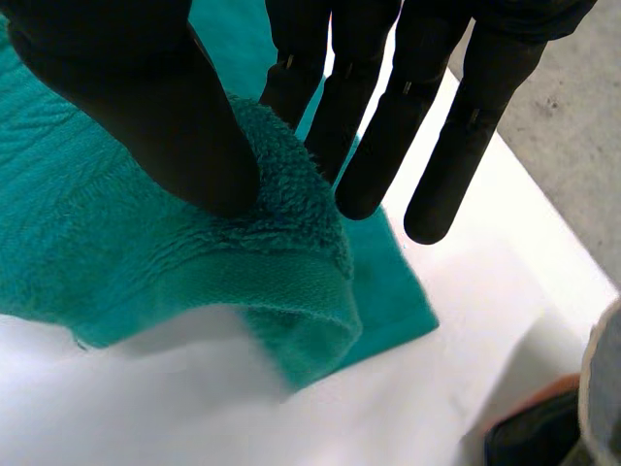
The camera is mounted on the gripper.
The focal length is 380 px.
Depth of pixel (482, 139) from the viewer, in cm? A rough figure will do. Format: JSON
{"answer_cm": 12}
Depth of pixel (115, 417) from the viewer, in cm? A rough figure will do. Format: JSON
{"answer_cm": 18}
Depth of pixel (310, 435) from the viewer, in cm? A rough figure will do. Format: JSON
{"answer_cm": 21}
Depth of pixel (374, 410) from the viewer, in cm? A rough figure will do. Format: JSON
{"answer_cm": 24}
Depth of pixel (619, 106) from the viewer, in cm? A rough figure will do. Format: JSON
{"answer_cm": 47}
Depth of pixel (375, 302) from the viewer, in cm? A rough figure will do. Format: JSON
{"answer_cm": 28}
